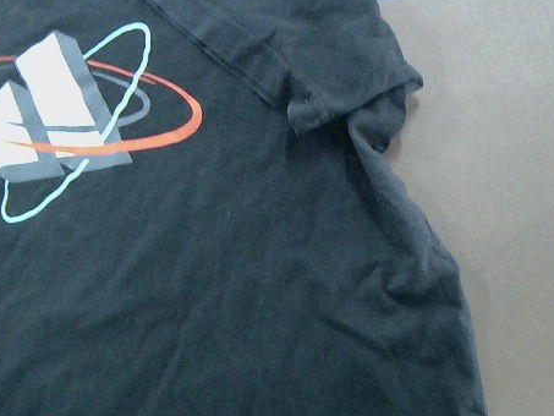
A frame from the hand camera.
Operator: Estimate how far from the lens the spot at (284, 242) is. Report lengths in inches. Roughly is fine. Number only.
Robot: 14
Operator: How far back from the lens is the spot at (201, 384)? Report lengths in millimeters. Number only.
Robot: 342
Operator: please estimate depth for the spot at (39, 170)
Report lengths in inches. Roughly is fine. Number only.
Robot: 16
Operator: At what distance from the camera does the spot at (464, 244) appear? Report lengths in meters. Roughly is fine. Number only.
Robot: 0.32
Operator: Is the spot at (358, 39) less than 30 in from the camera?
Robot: Yes
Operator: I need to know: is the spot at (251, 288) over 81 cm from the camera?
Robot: No
